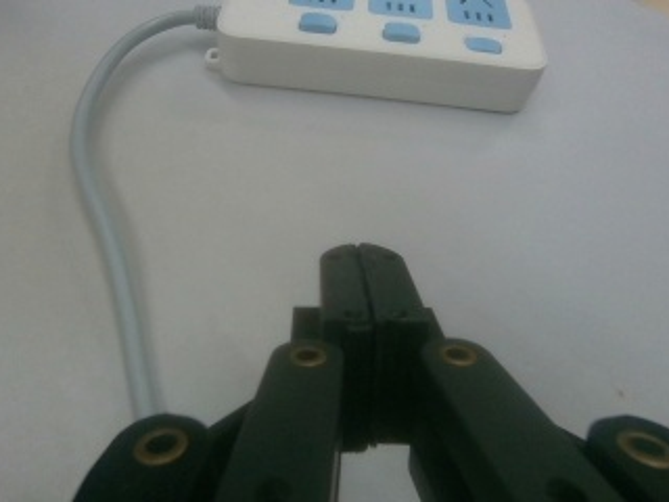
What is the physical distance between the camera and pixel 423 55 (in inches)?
8.75

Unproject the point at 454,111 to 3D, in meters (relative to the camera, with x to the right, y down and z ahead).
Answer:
(0.064, -0.075, 0.246)

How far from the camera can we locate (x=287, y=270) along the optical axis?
0.183m

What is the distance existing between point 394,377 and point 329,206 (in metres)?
0.130

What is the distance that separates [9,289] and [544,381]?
0.203 m

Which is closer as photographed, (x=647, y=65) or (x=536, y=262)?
(x=536, y=262)

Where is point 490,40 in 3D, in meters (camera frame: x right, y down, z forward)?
(0.079, -0.107, 0.233)

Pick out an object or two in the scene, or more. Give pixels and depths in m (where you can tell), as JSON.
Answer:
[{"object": "power strip", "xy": [387, 49], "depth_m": 0.222}, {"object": "cord", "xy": [109, 229]}]

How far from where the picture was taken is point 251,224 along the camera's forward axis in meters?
0.194

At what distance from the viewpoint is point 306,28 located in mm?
223

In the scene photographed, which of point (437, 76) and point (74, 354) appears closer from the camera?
point (74, 354)

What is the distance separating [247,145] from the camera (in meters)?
0.218

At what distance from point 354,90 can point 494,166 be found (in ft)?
0.267

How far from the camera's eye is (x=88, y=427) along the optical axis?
0.144 meters

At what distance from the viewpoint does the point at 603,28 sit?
1.011 ft

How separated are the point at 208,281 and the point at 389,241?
0.254 ft

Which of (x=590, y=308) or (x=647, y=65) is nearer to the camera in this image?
(x=590, y=308)

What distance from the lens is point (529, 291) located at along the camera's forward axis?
19.0cm
